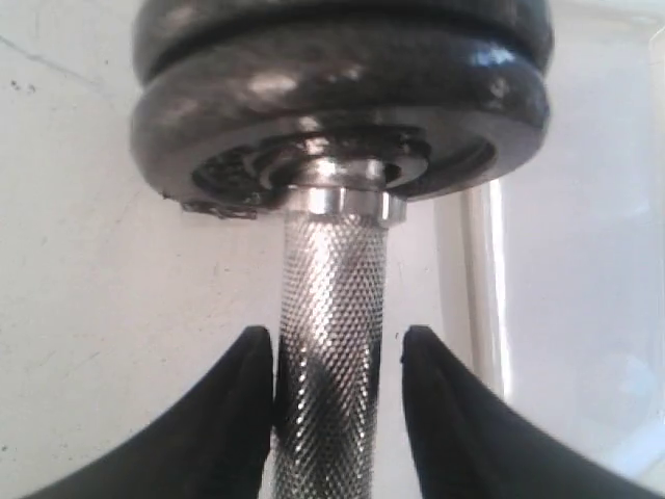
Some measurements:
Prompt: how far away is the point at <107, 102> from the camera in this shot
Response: 13.4cm.

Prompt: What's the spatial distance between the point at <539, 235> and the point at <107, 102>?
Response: 19.9cm.

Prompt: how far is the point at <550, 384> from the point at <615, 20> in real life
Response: 21.4cm.

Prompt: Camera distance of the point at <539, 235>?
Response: 24.8cm.

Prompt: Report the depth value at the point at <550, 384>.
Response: 24.7cm.

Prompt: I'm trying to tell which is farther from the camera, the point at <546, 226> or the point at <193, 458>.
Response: The point at <546, 226>.

